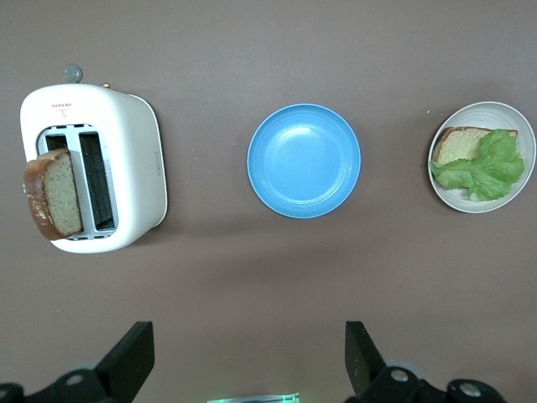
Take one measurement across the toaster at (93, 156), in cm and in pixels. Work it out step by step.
Real size: about 21.7 cm
Edge pixels: (82, 84), (108, 250)
Size in pixels = sqrt((108 - 82)^2 + (250 - 84)^2) = 168 px
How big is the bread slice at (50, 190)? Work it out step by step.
Real size: about 10.2 cm
Edge pixels: (44, 154), (59, 239)
Size in pixels = sqrt((59 - 44)^2 + (239 - 154)^2) = 86 px
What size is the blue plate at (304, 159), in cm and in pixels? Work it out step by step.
Real size: about 19.8 cm
Edge pixels: (303, 104), (303, 217)
Size in pixels = 217 - 104 = 113 px
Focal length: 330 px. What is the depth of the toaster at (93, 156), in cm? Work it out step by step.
Depth = focal length * real size / size in pixels = 330 * 21.7 / 168 = 42.6 cm
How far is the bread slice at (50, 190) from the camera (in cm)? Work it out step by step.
Depth = focal length * real size / size in pixels = 330 * 10.2 / 86 = 39.1 cm
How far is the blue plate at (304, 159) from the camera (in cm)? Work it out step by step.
Depth = focal length * real size / size in pixels = 330 * 19.8 / 113 = 57.8 cm
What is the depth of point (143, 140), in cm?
47.7
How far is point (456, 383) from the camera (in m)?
0.100
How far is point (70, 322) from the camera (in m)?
0.631
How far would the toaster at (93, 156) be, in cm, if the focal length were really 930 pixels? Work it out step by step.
Depth = focal length * real size / size in pixels = 930 * 21.7 / 168 = 120.1 cm
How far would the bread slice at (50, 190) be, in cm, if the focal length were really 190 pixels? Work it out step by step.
Depth = focal length * real size / size in pixels = 190 * 10.2 / 86 = 22.5 cm
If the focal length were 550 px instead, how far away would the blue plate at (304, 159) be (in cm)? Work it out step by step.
Depth = focal length * real size / size in pixels = 550 * 19.8 / 113 = 96.4 cm
